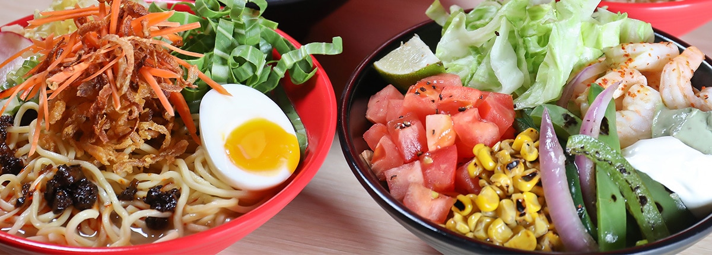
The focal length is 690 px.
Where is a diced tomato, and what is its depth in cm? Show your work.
Location: (473, 131)
Edge pixels: (455, 131), (501, 134)
Apparent size = sqrt((501 - 455)^2 + (134 - 131)^2) = 46 px
Physical size ≈ 2.2 cm
Depth = focal length * physical size / apparent size = 690 * 2.2 / 46 = 33.0 cm
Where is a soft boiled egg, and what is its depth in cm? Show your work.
Location: (247, 138)
Edge pixels: (210, 89), (281, 182)
Apparent size = sqrt((281 - 210)^2 + (182 - 89)^2) = 117 px
Physical size ≈ 5.9 cm
Depth = focal length * physical size / apparent size = 690 * 5.9 / 117 = 34.8 cm
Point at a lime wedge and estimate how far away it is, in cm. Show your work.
Location: (409, 64)
Edge pixels: (378, 72), (436, 57)
Apparent size = sqrt((436 - 378)^2 + (72 - 57)^2) = 60 px
Physical size ≈ 3.3 cm
Depth = focal length * physical size / apparent size = 690 * 3.3 / 60 = 38.0 cm
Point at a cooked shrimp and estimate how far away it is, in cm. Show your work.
Location: (641, 56)
Edge pixels: (606, 57), (679, 53)
Apparent size = sqrt((679 - 606)^2 + (57 - 53)^2) = 73 px
Physical size ≈ 3.9 cm
Depth = focal length * physical size / apparent size = 690 * 3.9 / 73 = 36.9 cm
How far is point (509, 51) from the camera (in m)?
0.38
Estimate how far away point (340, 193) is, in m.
0.40
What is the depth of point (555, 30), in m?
0.36
